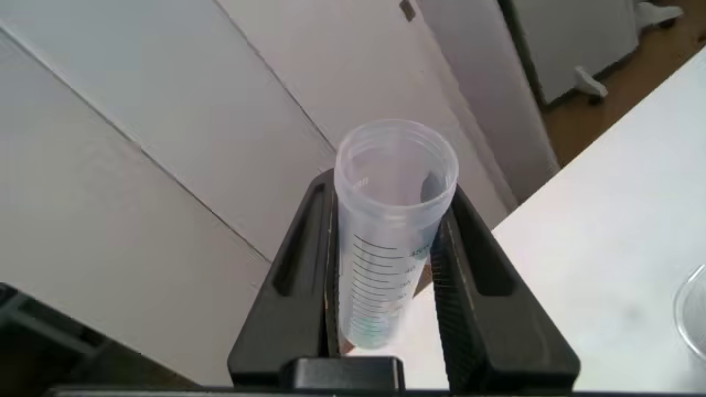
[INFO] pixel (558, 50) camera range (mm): 1413
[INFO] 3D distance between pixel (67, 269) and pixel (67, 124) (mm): 341
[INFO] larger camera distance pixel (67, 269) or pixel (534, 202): pixel (67, 269)
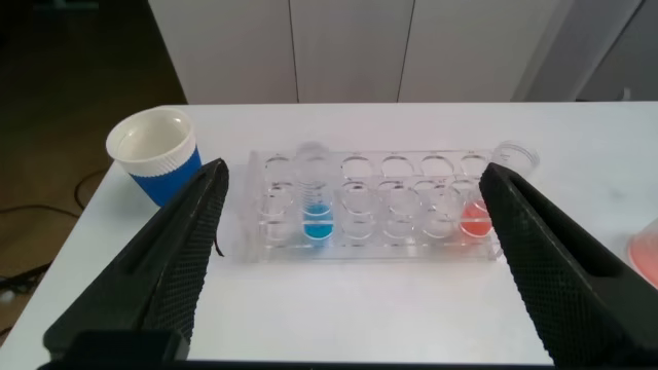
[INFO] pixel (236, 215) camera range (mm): 357
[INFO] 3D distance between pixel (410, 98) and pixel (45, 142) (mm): 1738
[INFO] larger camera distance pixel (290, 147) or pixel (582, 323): pixel (290, 147)
